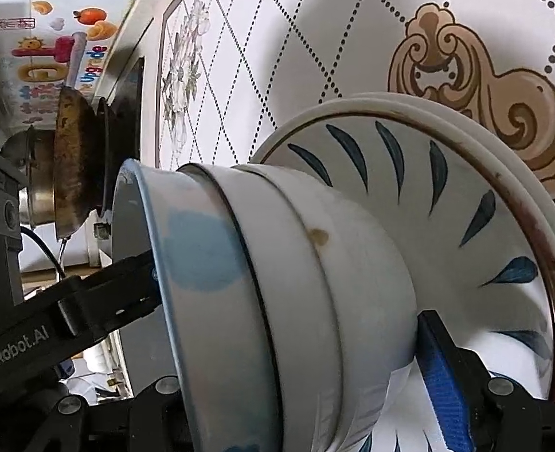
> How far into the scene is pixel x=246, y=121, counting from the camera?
265 mm
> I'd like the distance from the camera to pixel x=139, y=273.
110 mm
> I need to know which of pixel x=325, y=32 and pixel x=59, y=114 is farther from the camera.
pixel x=59, y=114
